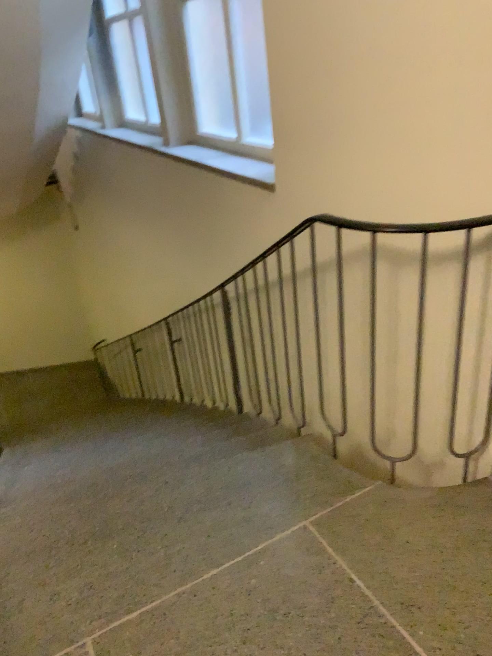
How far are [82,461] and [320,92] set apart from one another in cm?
220

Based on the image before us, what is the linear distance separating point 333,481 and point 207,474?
0.48 m

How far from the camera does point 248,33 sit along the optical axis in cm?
244

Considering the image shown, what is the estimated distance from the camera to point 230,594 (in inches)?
61.5

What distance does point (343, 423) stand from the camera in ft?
6.73

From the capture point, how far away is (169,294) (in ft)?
14.7

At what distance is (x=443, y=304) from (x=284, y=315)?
3.69 feet

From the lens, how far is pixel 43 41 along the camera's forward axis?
12.0 feet

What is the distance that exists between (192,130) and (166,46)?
572 mm

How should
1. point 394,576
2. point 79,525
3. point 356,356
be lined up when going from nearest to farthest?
1. point 394,576
2. point 79,525
3. point 356,356

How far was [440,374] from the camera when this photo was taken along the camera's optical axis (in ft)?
6.43

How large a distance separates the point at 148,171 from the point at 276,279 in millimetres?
2297

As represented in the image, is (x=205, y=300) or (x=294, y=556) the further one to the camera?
(x=205, y=300)

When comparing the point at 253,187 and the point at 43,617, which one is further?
the point at 253,187

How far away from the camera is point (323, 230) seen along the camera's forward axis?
2238mm

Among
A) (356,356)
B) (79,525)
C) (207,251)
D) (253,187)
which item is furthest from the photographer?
(207,251)

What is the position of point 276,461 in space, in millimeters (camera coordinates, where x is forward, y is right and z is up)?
(2072, 120, -531)

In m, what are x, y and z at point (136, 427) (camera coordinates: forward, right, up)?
(3.85, -0.77, -0.75)

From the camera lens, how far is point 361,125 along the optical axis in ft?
6.47

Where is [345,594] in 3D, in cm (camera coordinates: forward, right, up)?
(153, 28, -76)

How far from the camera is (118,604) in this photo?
5.15 feet

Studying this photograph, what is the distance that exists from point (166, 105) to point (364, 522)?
127 inches

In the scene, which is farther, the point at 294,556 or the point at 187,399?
the point at 187,399
